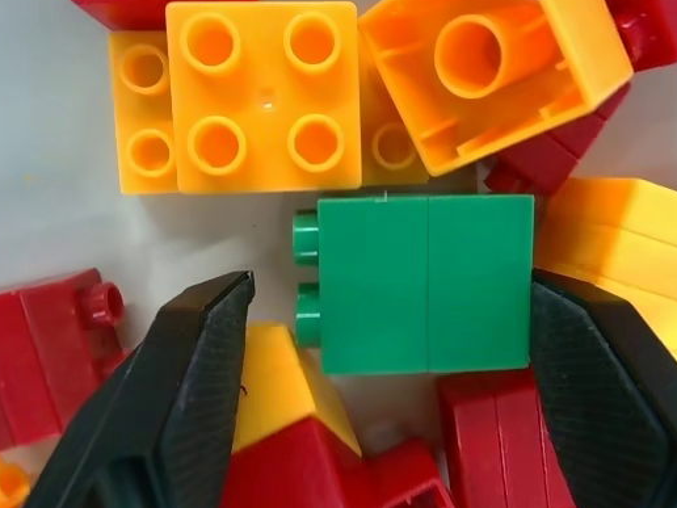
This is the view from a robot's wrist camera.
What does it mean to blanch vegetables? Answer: Boil briefly, then cool quickly
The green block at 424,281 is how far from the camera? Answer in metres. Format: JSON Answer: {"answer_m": 0.092}
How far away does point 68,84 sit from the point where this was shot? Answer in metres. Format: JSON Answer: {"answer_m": 0.107}
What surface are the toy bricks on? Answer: They are on a plain, light grey surface.
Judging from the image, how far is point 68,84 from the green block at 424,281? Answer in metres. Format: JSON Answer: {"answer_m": 0.083}
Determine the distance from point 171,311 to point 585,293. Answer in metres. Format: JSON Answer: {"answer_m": 0.066}
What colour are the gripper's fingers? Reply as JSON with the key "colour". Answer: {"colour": "black"}
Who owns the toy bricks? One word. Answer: Unknown
